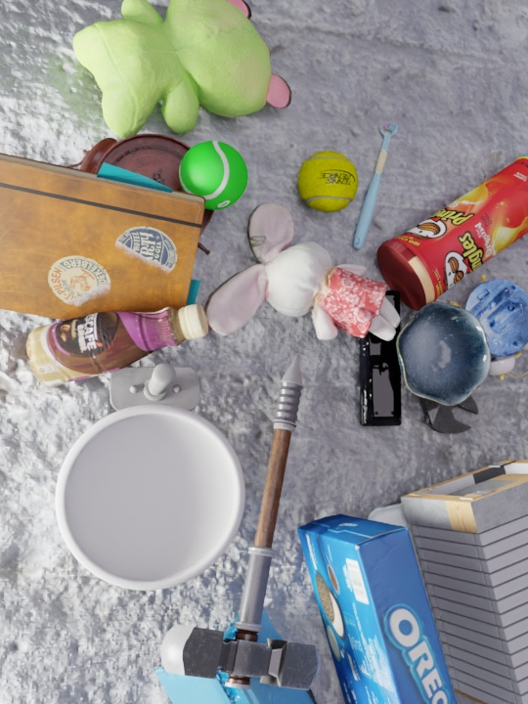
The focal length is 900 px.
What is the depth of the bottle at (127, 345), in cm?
86.8
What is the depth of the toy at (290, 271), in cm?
93.8
